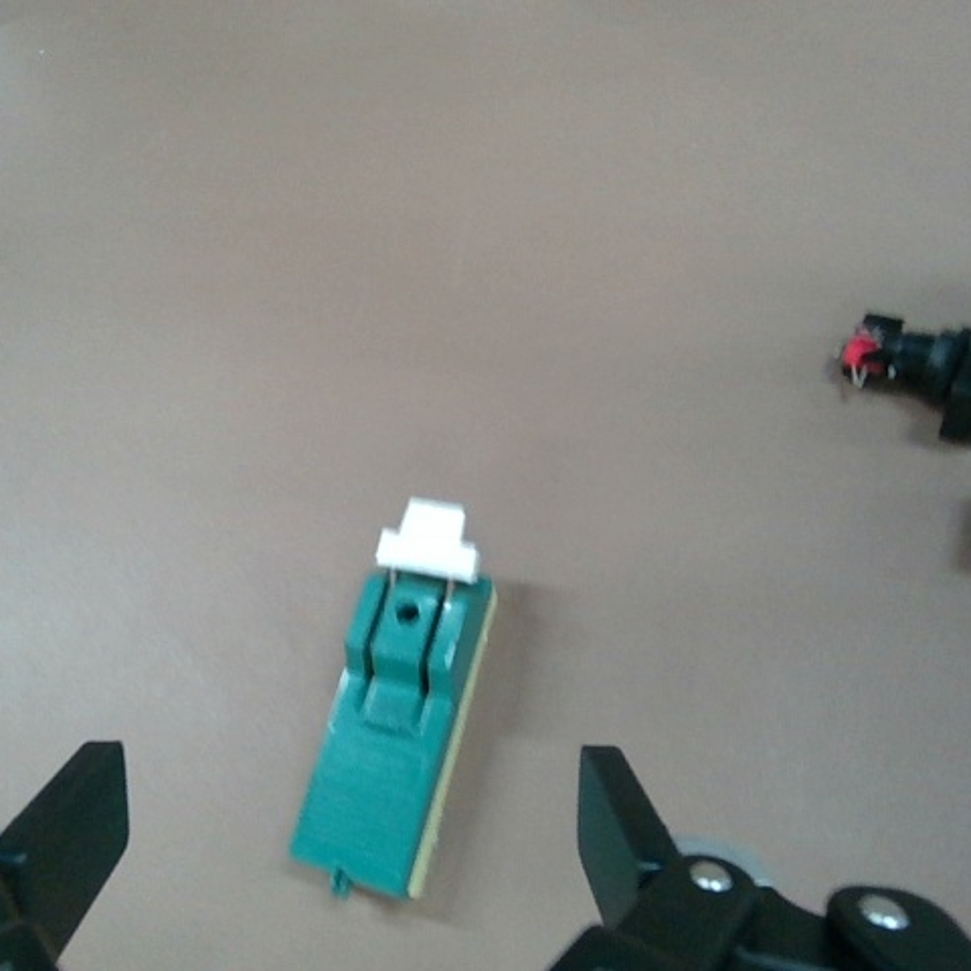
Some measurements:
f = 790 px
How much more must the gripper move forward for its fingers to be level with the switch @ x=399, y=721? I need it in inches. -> Depth-wise, along the approach, the switch @ x=399, y=721 lies in front of the fingers by 4.6 inches.
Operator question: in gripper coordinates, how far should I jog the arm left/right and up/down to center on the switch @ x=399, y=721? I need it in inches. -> The in-plane displacement from the gripper axis to the switch @ x=399, y=721 amounts to 0.4 inches right and 1.2 inches down.
